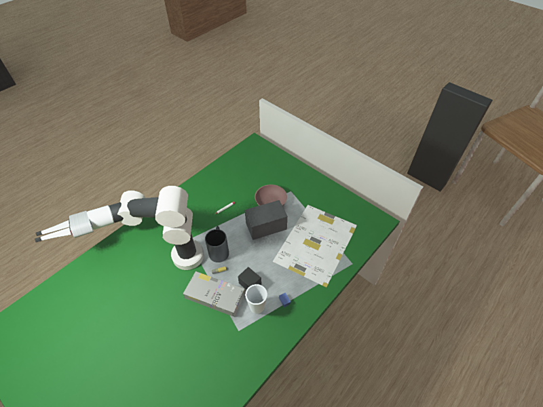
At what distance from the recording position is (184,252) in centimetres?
125.8

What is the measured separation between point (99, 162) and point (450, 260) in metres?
2.291

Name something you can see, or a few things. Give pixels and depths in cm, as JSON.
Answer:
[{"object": "box", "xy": [248, 278], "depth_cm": 123.0}, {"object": "mug", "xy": [216, 240], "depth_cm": 134.4}]

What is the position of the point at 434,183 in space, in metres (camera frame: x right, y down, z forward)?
(1.032, -0.127, 2.350)

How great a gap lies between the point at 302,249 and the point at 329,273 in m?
0.133

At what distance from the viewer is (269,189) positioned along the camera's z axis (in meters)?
1.525

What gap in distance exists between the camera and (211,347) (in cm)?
114.2

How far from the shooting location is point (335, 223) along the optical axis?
1.438 metres

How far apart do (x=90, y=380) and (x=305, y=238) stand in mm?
825

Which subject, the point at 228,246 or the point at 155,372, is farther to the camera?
the point at 228,246

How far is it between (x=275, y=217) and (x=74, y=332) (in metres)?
0.752

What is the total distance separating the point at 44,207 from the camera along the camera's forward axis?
7.474 feet

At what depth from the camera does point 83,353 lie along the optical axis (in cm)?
113.0

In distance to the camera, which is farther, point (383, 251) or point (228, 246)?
point (383, 251)

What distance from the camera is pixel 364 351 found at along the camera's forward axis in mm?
1739

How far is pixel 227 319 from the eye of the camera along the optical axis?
1198 millimetres

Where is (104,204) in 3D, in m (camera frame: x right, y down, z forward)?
(-1.036, 0.006, 2.292)

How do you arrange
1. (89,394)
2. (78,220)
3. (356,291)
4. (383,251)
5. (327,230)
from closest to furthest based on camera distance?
(89,394) < (78,220) < (327,230) < (383,251) < (356,291)
